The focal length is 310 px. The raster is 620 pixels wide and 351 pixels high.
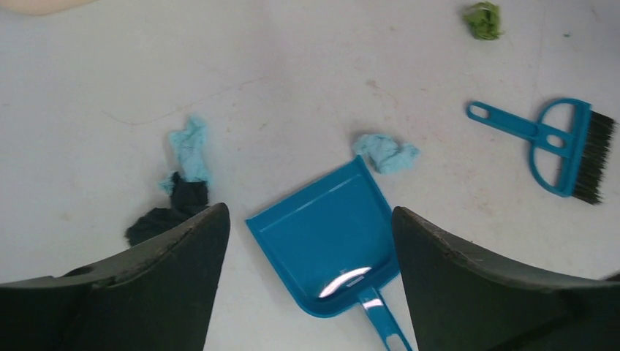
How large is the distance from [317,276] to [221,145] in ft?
0.518

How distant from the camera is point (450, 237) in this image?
10.3 cm

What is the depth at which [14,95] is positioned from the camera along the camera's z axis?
0.311 metres

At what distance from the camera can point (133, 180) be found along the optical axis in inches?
11.93

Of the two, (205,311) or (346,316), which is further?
(346,316)

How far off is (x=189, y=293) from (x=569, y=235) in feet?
1.219

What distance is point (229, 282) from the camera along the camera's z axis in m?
0.292

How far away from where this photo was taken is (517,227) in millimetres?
315

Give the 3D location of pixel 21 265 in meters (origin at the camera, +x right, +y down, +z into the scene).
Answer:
(-0.265, 0.081, 0.285)

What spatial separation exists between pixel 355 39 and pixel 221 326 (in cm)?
32.0

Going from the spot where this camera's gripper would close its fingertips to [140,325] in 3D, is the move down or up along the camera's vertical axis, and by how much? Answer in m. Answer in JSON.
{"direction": "down", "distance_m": 0.018}

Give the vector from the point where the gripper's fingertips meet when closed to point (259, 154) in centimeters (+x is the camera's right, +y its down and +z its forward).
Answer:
(-5.0, -4.0, 16.4)

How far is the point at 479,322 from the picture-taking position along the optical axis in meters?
0.070

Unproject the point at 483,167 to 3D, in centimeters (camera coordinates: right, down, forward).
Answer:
(17.8, -0.9, 32.4)

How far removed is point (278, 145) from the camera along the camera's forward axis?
316 millimetres

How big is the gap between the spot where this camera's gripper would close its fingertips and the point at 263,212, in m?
0.157

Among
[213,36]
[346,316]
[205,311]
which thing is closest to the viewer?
[205,311]

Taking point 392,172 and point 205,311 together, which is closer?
point 205,311

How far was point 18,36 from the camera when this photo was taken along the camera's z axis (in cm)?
32.2

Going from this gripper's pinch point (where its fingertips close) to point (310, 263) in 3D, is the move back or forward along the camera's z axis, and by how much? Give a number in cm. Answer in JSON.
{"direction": "forward", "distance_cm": 14.8}

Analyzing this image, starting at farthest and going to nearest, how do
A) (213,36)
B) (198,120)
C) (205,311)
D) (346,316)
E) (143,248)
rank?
1. (213,36)
2. (198,120)
3. (346,316)
4. (205,311)
5. (143,248)

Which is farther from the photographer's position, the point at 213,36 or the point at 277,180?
the point at 213,36

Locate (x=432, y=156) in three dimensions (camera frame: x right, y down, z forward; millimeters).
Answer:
(124, -21, 323)

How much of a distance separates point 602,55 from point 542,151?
0.467 feet

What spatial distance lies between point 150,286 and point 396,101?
0.304m

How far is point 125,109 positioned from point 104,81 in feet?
0.124

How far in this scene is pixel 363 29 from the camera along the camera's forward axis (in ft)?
1.128
